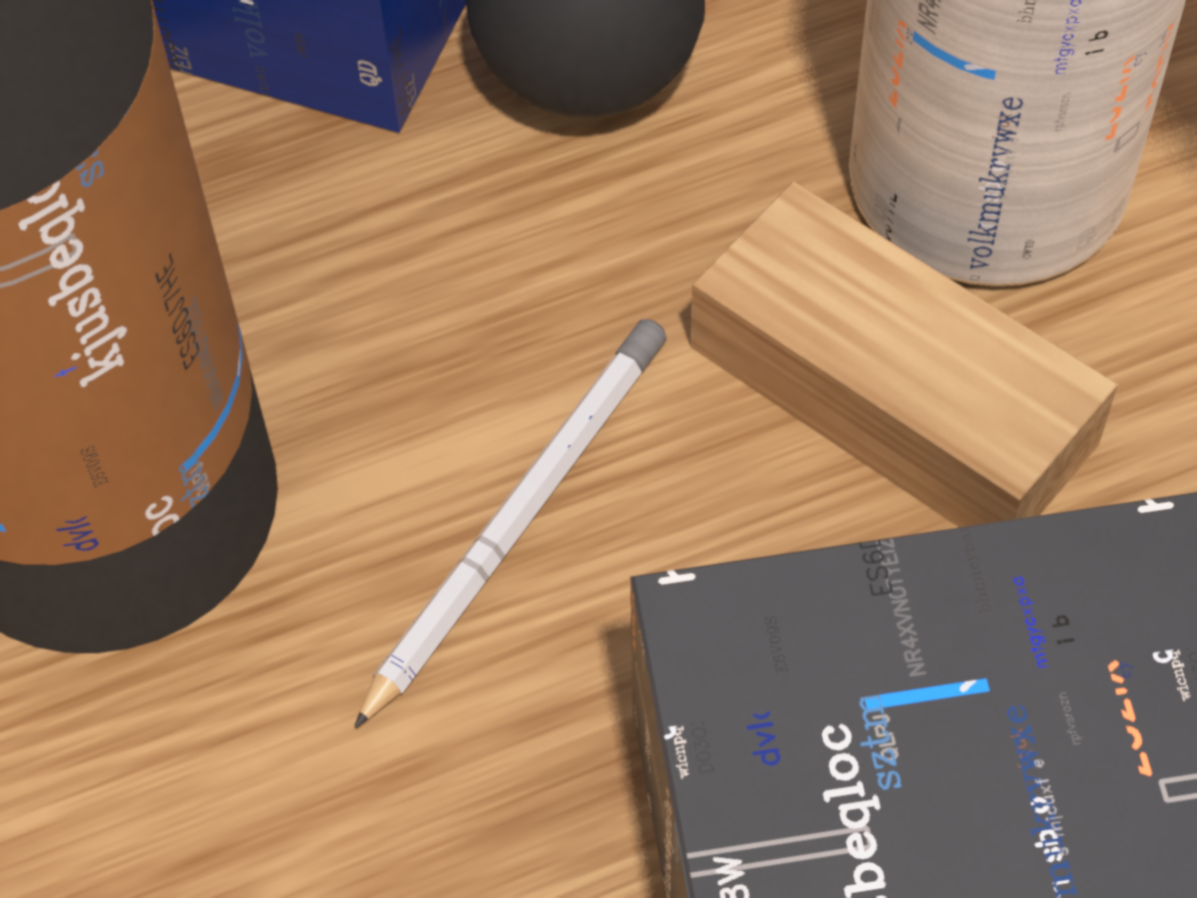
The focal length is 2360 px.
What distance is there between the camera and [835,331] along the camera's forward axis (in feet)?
1.67

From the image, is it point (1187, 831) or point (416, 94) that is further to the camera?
point (416, 94)

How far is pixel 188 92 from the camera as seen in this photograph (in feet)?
1.90

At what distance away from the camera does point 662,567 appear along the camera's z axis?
0.51 meters

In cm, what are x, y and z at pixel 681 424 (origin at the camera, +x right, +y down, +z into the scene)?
(1.9, -0.5, 52.6)

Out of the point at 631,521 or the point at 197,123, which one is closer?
the point at 631,521

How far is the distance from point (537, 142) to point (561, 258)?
3.5cm

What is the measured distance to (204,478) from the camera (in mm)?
469

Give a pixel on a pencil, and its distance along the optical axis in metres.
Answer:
(512, 518), 0.507 metres

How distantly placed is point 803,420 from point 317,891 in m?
0.15

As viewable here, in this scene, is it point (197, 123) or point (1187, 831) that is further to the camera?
point (197, 123)

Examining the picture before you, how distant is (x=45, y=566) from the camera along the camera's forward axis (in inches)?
18.37

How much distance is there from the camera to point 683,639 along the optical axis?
430 mm

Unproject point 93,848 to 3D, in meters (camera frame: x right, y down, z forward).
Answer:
(-0.102, 0.081, 0.477)

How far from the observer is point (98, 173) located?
0.38 meters

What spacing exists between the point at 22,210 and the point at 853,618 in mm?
164

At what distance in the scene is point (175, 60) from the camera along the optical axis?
57.8 centimetres

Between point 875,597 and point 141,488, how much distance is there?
14.2 centimetres
